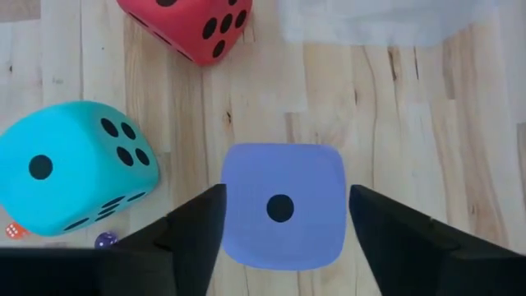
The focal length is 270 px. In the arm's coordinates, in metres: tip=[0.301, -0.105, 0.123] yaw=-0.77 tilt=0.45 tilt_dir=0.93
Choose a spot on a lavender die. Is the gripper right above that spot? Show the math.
Lavender die: pixel (283, 205)
Where the gripper would land: (286, 187)
Gap right in the picture ~ -0.002 m
Gap up in the picture ~ -0.011 m
Picture right, in the arm's axes = (cos(yaw), sin(yaw)) = (cos(-0.77), sin(-0.77)) = (0.718, -0.696)
Picture up, in the arm's axes = (-sin(yaw), cos(yaw)) = (0.696, 0.718)
Move = gap right * picture right + gap up * picture up = -0.002 * (0.718, -0.696) + (-0.011) * (0.696, 0.718) = (-0.009, -0.007) m
Target = tip + move = (0.301, -0.105) + (-0.009, -0.007) = (0.292, -0.112) m
Distance to move = sqrt((-0.009)**2 + (-0.007)**2) = 0.011 m
Lined up (within 0.02 m)? 0.011 < 0.02, so yes
